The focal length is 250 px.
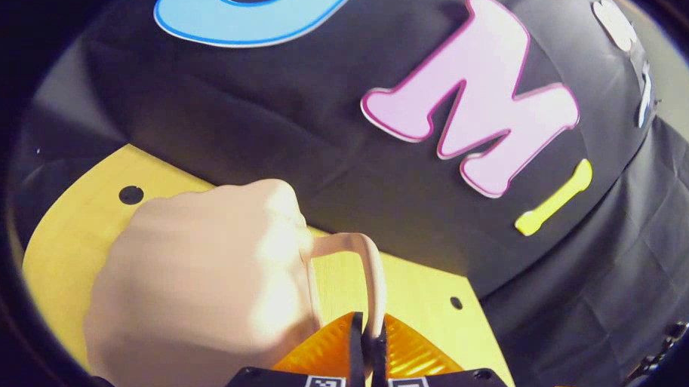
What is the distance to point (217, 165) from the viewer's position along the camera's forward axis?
1.176ft

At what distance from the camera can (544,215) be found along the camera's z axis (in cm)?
42.9

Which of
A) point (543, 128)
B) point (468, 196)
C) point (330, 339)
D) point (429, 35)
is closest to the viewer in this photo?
point (330, 339)

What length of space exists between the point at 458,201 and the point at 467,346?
39.3cm

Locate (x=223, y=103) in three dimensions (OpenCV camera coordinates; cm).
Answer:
(-16.9, -14.1, 28.4)

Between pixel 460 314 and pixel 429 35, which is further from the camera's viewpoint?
pixel 460 314

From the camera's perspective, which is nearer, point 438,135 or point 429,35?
point 429,35

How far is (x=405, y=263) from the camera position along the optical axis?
1.812 ft

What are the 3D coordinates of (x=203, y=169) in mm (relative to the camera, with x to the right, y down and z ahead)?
(-244, -49, 364)

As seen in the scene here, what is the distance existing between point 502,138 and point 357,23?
27.9cm

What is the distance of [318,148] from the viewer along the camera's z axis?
1.118 feet

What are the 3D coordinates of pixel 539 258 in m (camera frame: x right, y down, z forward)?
(0.620, 0.232, 0.563)

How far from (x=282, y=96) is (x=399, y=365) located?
321 mm

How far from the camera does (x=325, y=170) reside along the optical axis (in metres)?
0.369

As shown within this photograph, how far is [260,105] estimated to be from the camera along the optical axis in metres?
0.289

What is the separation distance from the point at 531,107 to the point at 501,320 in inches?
31.31

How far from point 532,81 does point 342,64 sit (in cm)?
27.4

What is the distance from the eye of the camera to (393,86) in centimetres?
27.0

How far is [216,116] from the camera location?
11.67 inches

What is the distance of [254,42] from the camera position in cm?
22.5

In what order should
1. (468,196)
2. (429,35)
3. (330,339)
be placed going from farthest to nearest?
(468,196), (429,35), (330,339)

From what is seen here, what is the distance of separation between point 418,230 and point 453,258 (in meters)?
0.175

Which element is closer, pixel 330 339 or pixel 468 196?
pixel 330 339
